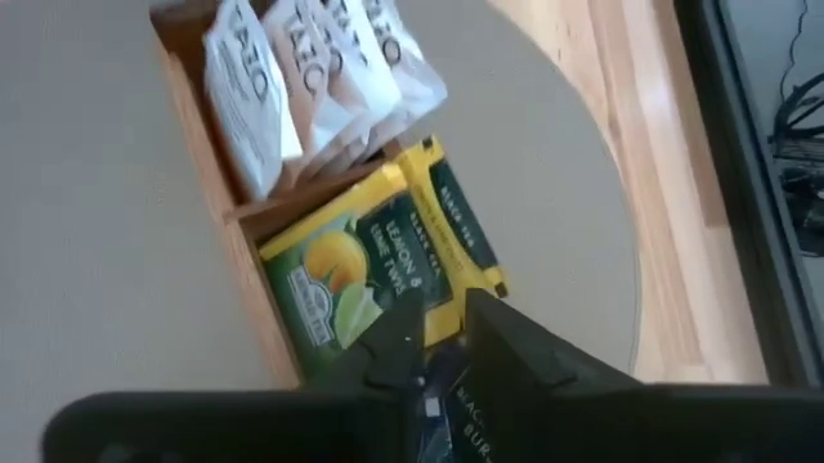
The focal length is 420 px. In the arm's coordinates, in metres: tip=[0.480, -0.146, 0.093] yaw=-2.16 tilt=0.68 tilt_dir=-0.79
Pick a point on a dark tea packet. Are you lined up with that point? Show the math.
Dark tea packet: at (443, 401)
Where the gripper would land if lowered straight down: (399, 333)
Gap right in the picture ≈ 0.004 m
Gap up in the picture ≈ -0.026 m
Picture right, in the arm's axes = (cos(yaw), sin(yaw)) = (cos(-2.16), sin(-2.16)) = (-0.556, -0.831)
Picture up, in the arm's axes = (-sin(yaw), cos(yaw)) = (0.831, -0.556)
Move = gap right × picture right + gap up × picture up = 0.004 × (-0.556, -0.831) + (-0.026) × (0.831, -0.556) = (-0.024, 0.011) m
New position = tip + move = (0.480, -0.146) + (-0.024, 0.011) = (0.456, -0.135) m
Distance to move = √((-0.024)² + 0.011²) = 0.026 m
Lined up (within 0.02 m)? 0.026 ≥ 0.02, so no
